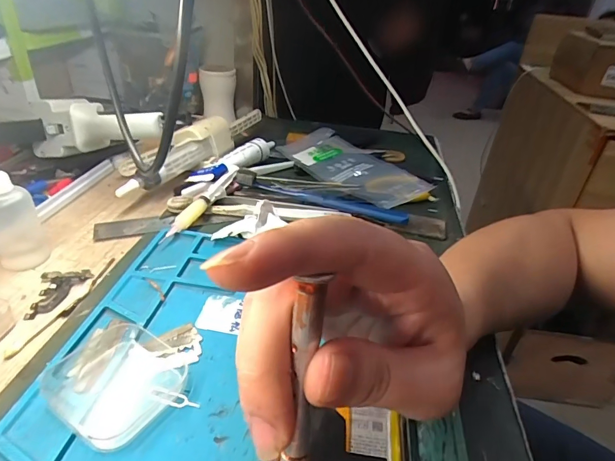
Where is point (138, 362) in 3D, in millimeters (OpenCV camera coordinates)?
(-105, 82, 252)

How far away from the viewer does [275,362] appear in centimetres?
12.2

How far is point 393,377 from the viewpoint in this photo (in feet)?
0.45

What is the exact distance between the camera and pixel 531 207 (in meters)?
1.04

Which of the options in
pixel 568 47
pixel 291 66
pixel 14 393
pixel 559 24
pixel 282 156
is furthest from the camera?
pixel 559 24

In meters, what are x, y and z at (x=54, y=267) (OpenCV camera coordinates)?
(-0.206, 0.030, 0.332)

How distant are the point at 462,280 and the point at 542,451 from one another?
40.8 cm

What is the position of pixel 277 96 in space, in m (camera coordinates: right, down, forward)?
(-0.047, -0.212, 0.643)

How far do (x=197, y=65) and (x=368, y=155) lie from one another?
0.29 metres

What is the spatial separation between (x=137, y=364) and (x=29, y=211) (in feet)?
0.56

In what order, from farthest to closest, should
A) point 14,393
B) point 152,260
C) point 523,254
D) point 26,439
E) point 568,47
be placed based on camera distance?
point 568,47 → point 152,260 → point 523,254 → point 14,393 → point 26,439

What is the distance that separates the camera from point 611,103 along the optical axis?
32.63 inches

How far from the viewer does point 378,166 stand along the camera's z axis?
0.50 m

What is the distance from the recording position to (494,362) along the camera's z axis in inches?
10.73

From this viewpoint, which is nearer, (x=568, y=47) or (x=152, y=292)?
(x=152, y=292)

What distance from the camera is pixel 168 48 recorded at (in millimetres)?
527

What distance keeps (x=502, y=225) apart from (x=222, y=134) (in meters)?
0.33

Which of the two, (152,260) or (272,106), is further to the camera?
(272,106)

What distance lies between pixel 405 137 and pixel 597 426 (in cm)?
103.8

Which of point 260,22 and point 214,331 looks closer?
point 214,331

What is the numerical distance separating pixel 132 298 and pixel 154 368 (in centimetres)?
6.9

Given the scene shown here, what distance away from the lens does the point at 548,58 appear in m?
1.04

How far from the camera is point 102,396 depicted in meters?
0.23
